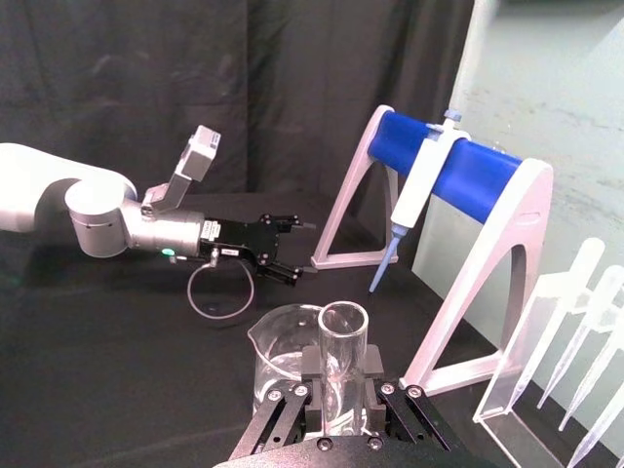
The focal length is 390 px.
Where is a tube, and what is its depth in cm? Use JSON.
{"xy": [343, 321], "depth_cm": 14.5}
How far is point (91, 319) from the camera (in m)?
0.485
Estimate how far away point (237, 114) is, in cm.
83.5
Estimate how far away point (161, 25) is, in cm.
70.9
